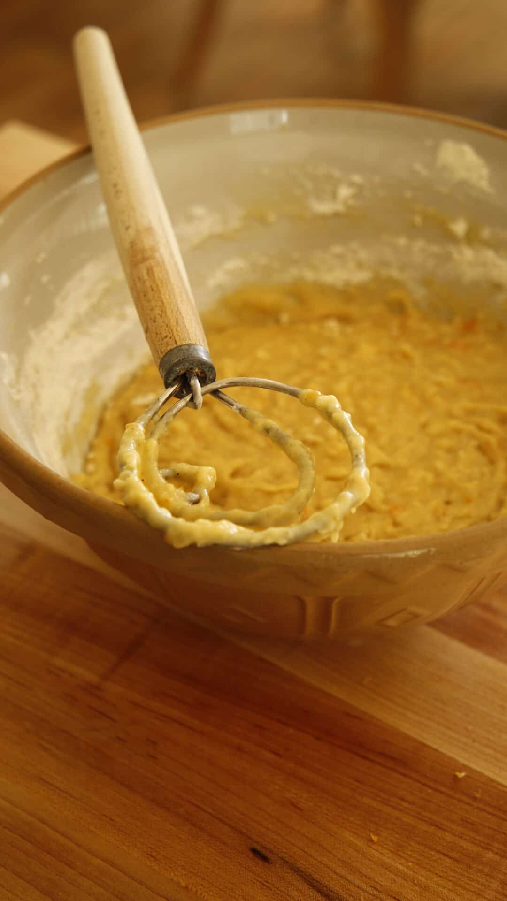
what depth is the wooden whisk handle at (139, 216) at 22.2 inches
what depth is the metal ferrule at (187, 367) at 19.5 inches
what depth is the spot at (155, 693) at 20.8 inches
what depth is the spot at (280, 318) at 28.5 inches
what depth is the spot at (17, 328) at 23.6 inches
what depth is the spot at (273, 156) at 27.1 inches
